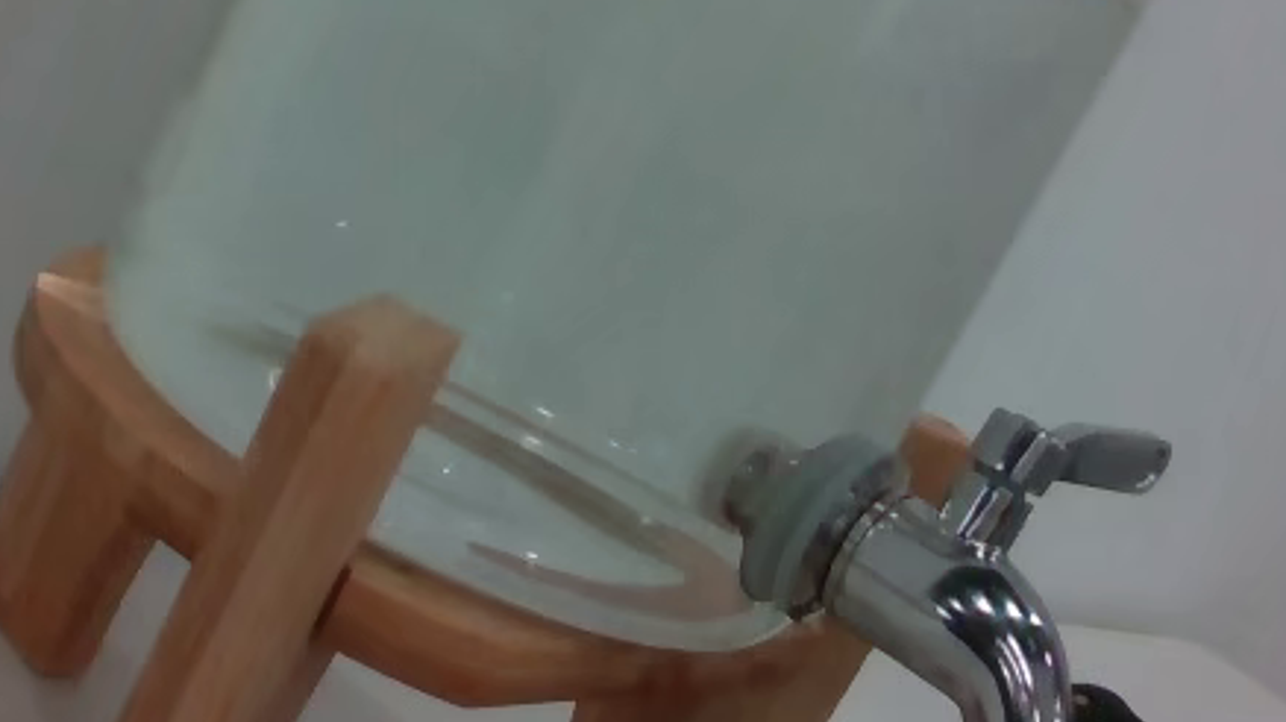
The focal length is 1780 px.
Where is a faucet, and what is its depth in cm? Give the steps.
Pixel: (923, 579)
Edges: (727, 496), (1043, 606)
Apparent size = √((1043 − 727)² + (606 − 496)²) = 335 px
Actual size ≈ 5.0 cm
Distance = focal length × actual size / apparent size = 1780 × 5.0 / 335 = 26.6 cm
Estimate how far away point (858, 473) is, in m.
0.285
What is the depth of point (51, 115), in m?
0.425
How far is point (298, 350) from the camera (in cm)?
23.9
